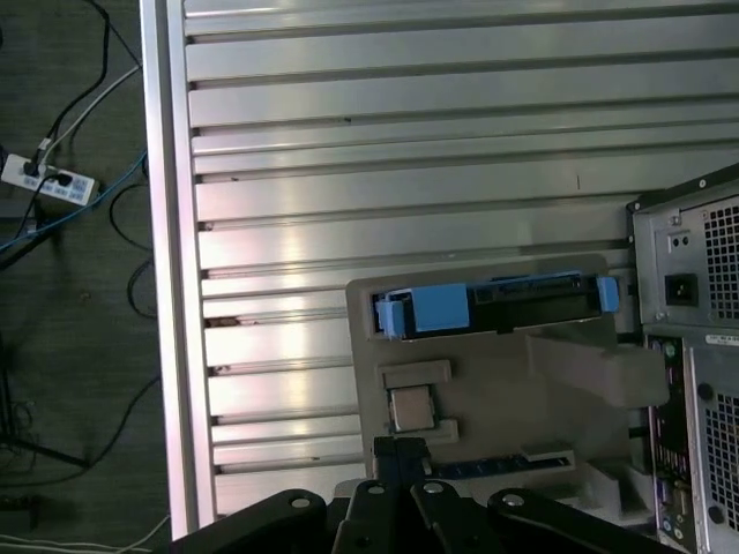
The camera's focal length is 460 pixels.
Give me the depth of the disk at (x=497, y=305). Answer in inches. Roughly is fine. 9 in
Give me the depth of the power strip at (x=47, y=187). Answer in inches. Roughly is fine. 47 in
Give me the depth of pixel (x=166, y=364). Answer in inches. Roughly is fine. 15 in
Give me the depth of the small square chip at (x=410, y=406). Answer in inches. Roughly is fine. 14 in
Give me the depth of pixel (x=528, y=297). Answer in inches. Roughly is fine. 9 in
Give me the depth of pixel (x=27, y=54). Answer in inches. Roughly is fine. 49 in
